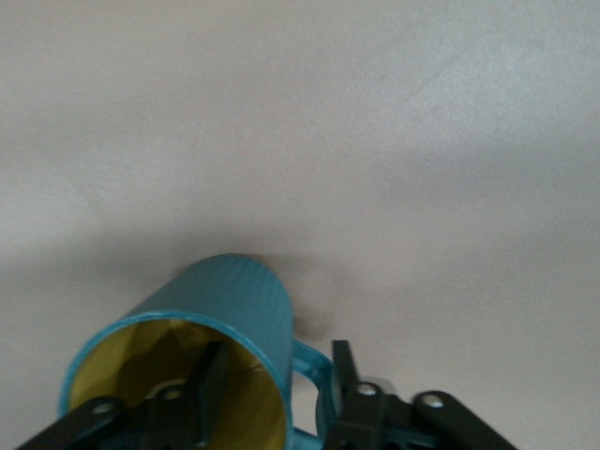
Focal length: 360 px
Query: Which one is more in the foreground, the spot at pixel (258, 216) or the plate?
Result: I can't spot any plate.
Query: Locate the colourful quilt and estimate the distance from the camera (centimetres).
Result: I can't answer that: there isn't a colourful quilt in the photo.
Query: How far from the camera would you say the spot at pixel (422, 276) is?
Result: The spot at pixel (422, 276) sits about 21.2 centimetres away.
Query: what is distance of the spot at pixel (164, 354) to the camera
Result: Roughly 18.4 centimetres.
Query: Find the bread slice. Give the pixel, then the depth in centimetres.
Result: I'd need a view that shows the bread slice, and this one doesn't.
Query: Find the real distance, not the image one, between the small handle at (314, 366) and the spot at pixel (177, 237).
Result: Just about 10.3 centimetres.
